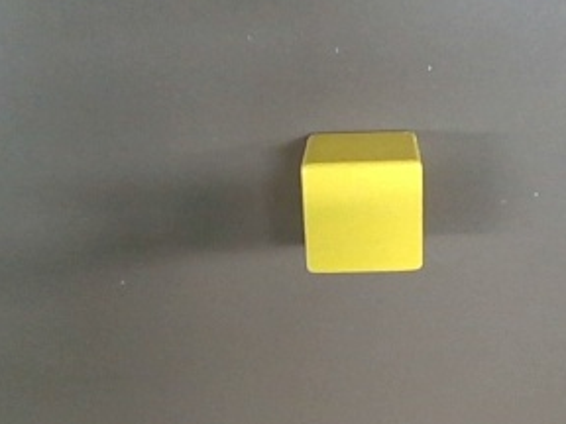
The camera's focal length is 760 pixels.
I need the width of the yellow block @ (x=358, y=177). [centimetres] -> 4.9 centimetres
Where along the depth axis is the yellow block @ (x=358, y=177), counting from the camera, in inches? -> 12.4 inches
